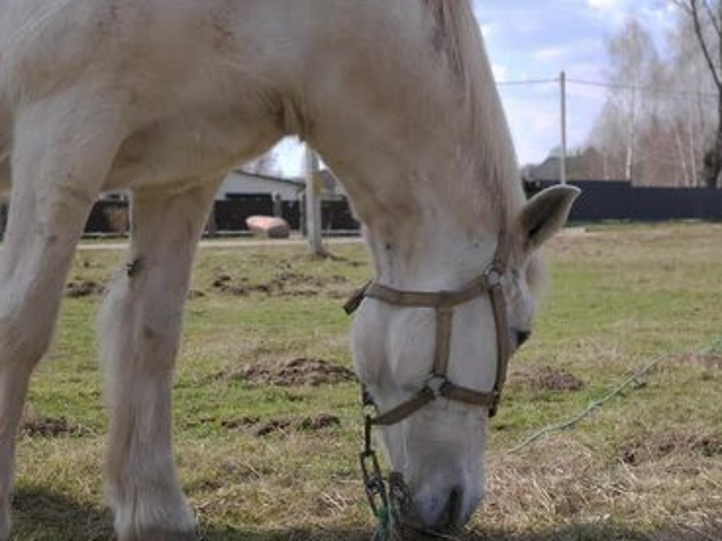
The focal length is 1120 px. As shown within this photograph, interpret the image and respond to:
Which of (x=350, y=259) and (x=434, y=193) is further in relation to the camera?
(x=350, y=259)

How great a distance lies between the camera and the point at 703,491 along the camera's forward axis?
14.7ft

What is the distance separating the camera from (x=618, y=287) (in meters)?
16.5

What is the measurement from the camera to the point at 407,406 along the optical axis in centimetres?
342

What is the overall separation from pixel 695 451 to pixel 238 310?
8.47 meters

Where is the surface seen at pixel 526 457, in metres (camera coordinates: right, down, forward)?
(0.76, 0.86, 5.08)

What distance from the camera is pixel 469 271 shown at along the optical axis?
3.48 metres

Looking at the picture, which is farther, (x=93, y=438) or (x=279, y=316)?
(x=279, y=316)

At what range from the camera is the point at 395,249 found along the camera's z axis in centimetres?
358

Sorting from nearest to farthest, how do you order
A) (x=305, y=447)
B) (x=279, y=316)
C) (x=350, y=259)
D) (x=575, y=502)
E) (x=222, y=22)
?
(x=222, y=22) → (x=575, y=502) → (x=305, y=447) → (x=279, y=316) → (x=350, y=259)

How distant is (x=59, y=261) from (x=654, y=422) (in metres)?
3.67

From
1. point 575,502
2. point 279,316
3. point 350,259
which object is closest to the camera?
point 575,502

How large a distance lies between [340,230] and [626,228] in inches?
471

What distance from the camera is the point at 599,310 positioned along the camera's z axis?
12.9 meters

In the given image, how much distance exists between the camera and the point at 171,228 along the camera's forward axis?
13.2ft

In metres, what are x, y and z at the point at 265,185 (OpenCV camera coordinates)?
(-5.19, -4.67, 61.41)

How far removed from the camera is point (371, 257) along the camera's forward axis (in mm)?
3699

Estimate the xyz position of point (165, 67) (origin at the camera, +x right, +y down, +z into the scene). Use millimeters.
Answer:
(-575, -600, 3333)

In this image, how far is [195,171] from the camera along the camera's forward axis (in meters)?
3.61

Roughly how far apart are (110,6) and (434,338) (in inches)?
53.6

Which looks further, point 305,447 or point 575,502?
point 305,447

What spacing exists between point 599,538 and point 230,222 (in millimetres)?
43645

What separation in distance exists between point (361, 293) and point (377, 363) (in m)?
0.26
